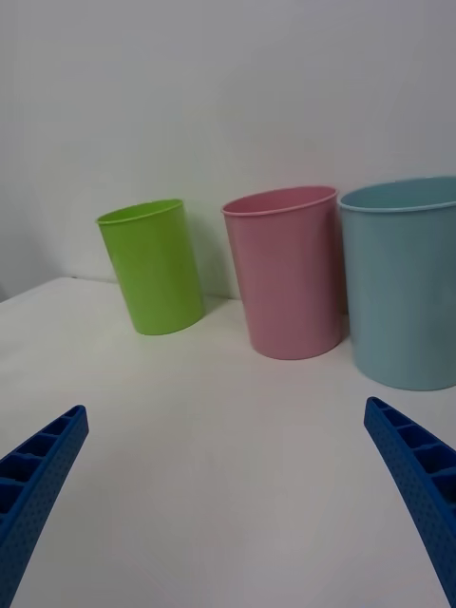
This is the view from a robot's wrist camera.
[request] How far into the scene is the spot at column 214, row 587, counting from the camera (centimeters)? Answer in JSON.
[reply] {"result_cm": 28.8}
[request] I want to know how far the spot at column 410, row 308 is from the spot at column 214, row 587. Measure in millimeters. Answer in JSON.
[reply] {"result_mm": 321}
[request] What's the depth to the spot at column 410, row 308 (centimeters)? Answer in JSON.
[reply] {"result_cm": 39.9}
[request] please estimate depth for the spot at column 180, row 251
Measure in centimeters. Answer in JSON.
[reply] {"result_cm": 66.3}
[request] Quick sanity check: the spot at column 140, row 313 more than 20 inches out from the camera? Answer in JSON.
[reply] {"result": true}
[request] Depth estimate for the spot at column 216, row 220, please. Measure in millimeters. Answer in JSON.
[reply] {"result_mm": 727}
